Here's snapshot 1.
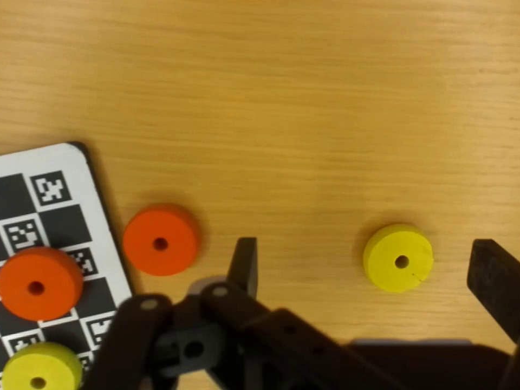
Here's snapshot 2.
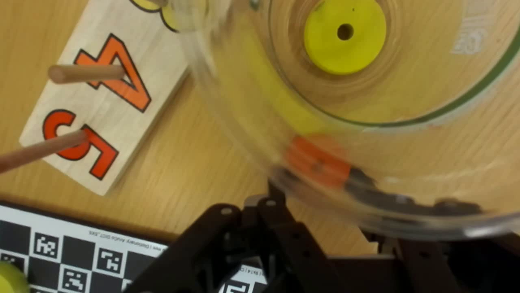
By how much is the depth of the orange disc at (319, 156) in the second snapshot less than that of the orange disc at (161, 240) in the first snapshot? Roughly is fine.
4 centimetres

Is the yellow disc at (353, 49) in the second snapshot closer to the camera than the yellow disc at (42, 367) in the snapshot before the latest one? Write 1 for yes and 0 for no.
1

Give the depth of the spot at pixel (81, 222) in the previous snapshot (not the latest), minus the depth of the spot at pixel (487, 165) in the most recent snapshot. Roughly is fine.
4 centimetres

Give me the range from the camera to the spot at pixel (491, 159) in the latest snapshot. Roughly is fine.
16 centimetres

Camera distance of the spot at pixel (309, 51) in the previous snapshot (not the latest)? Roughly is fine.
18 centimetres

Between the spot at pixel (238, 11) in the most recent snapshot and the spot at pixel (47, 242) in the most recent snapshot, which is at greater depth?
the spot at pixel (47, 242) in the most recent snapshot

